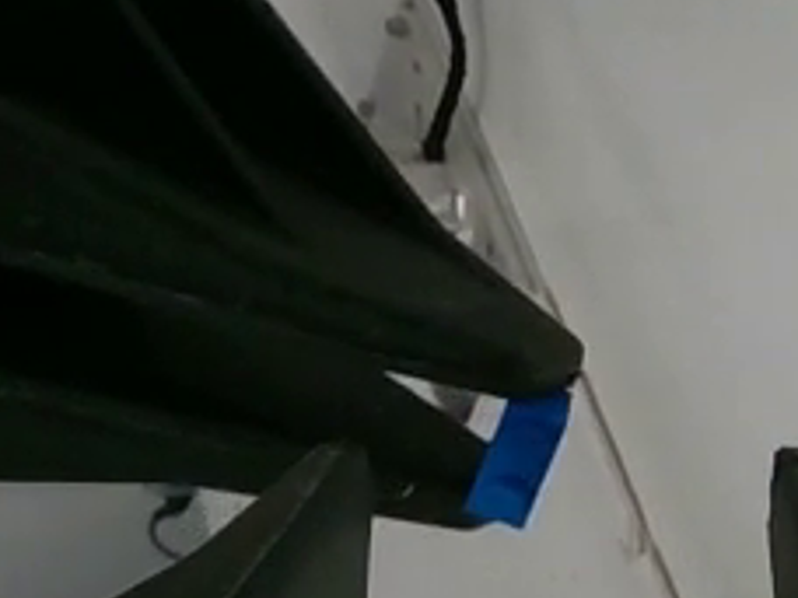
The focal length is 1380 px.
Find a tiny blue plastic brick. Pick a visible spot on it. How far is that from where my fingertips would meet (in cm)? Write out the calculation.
Where the fingertips would meet: pixel (566, 476), depth: about 14.9 cm
Tiny blue plastic brick: pixel (533, 424), depth: about 16.8 cm
Forward = object depth - fingertip depth = 16.8 - 14.9 = 1.9 cm
Right of the fingertips: about -0.4 cm
Down from the fingertips: about -0.3 cm
Distance = sqrt(forward^2 + right^2 + down^2) = sqrt(1.9^2 + (-0.4)^2 + (-0.3)^2) = 2.0 cm
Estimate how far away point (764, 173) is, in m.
0.467
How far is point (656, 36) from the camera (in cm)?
52.0
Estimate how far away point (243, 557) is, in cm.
10.7
